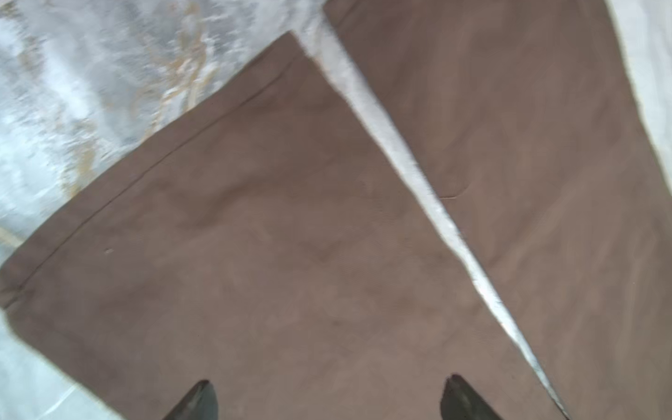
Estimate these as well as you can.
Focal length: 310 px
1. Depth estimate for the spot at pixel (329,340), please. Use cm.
The camera is 22.0 cm from the spot at pixel (329,340).
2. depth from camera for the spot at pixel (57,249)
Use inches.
Looks like 6.5 in.
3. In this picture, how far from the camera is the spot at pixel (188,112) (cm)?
Maybe 18.3 cm.
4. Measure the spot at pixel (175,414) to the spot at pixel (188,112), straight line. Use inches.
Estimated: 6.1 in.
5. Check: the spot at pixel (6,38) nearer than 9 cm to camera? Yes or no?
No.
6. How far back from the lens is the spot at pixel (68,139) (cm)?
Estimated at 16.6 cm.
